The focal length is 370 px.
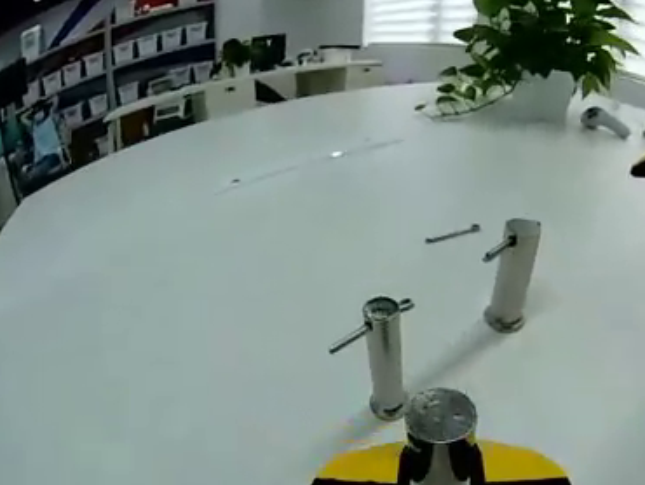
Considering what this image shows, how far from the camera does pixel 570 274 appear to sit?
0.222 m

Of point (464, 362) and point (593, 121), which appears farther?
point (593, 121)

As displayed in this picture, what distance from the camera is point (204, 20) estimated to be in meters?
4.307

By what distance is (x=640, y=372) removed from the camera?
0.137 metres

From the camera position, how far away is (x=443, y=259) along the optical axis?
26.0 centimetres

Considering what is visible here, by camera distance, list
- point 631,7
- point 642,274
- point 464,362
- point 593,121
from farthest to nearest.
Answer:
point 631,7, point 593,121, point 642,274, point 464,362

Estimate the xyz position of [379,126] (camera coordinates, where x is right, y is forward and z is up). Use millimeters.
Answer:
(94, 646, 211)

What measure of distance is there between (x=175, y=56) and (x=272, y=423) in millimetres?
5352

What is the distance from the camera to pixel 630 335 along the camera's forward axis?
0.530 ft

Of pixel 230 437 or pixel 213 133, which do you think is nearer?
pixel 230 437

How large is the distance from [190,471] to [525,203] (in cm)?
35.7

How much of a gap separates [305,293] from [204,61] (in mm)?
5318

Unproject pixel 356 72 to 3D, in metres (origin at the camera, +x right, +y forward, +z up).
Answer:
(0.214, 3.045, 1.507)

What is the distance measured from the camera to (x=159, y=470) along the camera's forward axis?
0.473 feet

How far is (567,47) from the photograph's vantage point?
562mm

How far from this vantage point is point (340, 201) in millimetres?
369

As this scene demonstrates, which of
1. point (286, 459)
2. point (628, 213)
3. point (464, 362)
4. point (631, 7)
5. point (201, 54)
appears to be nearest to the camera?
point (286, 459)

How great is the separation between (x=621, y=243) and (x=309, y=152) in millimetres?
419

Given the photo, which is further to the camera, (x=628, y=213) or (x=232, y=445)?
(x=628, y=213)

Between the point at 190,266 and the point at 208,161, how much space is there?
319mm

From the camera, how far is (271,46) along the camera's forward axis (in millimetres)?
3344

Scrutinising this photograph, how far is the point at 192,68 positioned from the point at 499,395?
540.7 cm

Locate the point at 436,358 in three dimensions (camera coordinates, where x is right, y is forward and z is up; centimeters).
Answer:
(5.9, 18.1, -6.1)
